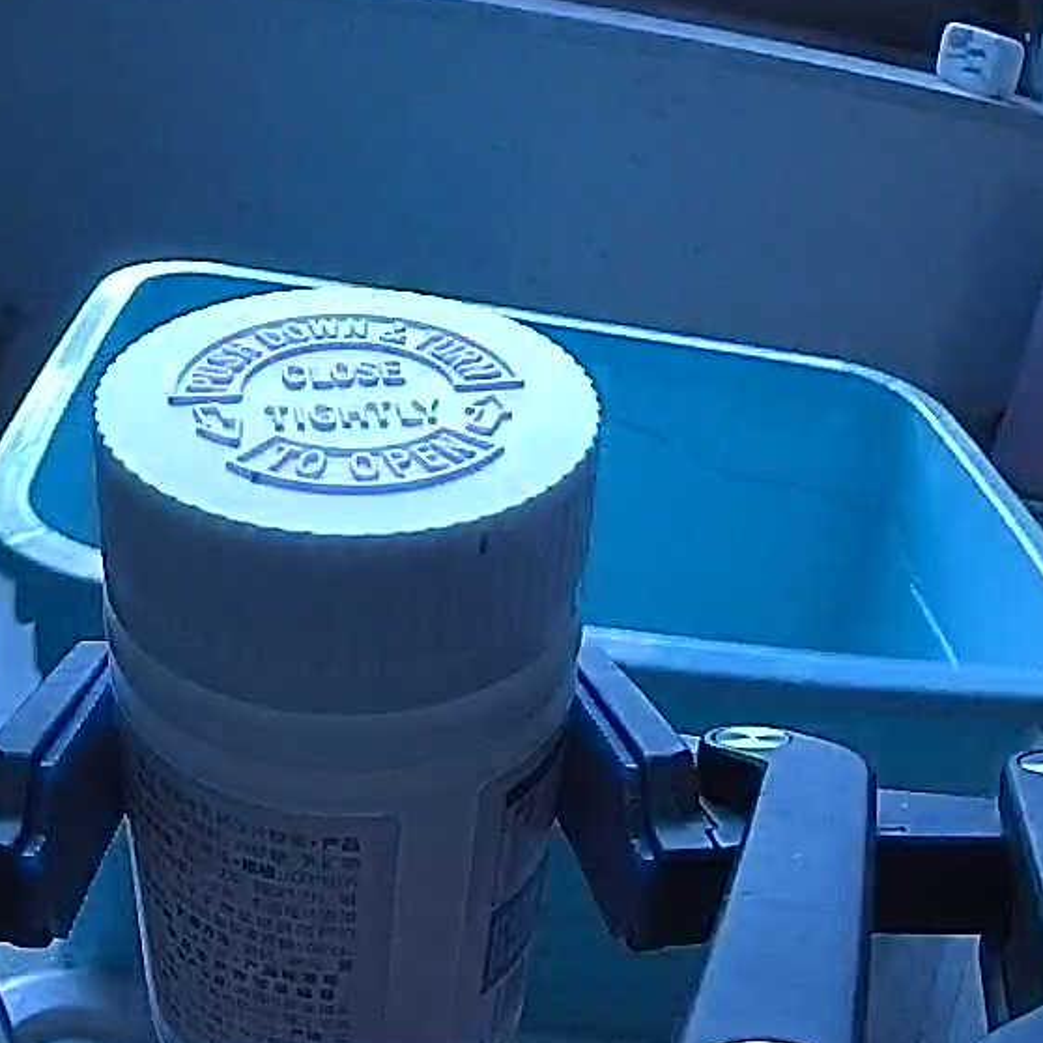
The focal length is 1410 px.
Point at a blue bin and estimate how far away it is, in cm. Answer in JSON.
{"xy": [842, 544], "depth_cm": 54.4}
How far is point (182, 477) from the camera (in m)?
0.10
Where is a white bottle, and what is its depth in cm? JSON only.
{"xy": [346, 657], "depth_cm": 10.1}
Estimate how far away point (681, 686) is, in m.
0.34
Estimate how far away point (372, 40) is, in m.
0.90
